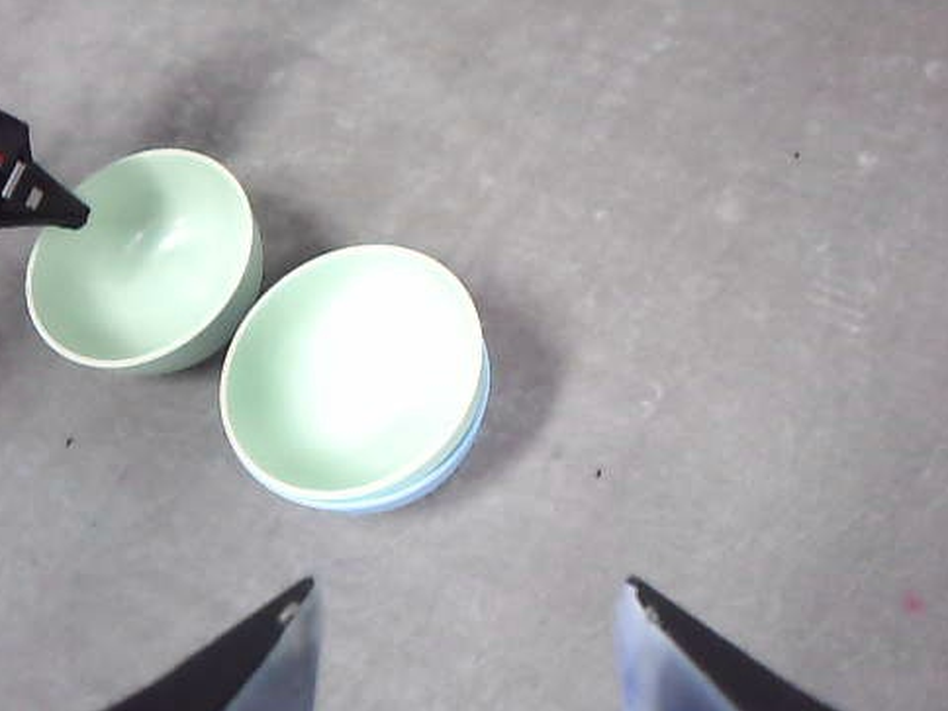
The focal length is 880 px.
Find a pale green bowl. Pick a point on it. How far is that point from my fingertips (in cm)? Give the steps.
Where the fingertips would meet: pixel (471, 600), depth: about 13.4 cm
Pale green bowl: pixel (145, 290), depth: about 53.4 cm
Forward = object depth - fingertip depth = 53.4 - 13.4 = 40.0 cm
Right of the fingertips: about -19.6 cm
Down from the fingertips: about -11.0 cm
Distance = sqrt(forward^2 + right^2 + down^2) = sqrt(40.0^2 + (-19.6)^2 + (-11.0)^2) = 45.9 cm
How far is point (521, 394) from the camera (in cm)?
48.9
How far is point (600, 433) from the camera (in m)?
0.472
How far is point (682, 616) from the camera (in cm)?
11.7
